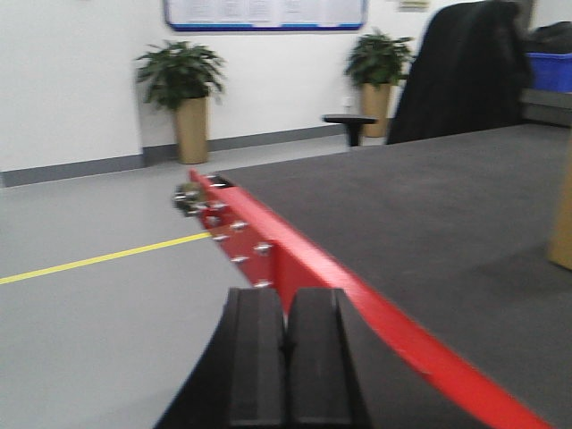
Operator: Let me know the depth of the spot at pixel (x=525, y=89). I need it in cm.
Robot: Depth: 131.9 cm.
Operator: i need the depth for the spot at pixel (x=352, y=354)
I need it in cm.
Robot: It's roughly 9.0 cm from the lens.
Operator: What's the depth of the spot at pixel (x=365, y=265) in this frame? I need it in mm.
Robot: 508 mm from the camera.
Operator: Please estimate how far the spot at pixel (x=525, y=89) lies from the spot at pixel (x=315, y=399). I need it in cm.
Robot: I'd say 146.2 cm.
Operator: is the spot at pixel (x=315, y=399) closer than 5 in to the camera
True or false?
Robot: True
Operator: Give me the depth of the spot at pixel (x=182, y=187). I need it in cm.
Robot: Roughly 77.2 cm from the viewpoint.
